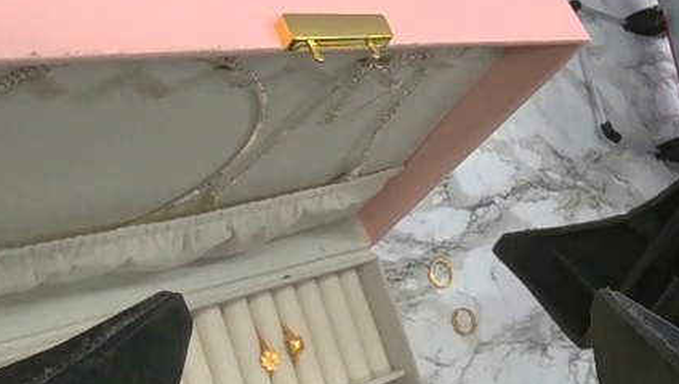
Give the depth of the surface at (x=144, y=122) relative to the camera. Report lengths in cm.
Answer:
21.2 centimetres
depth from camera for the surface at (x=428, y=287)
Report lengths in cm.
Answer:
48.3 centimetres
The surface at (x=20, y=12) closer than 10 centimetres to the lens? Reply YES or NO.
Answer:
NO
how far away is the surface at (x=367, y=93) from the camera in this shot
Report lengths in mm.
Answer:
254 millimetres
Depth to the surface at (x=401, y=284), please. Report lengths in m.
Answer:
0.472 metres
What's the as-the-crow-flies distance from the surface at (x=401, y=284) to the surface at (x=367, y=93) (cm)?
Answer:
24.2 centimetres
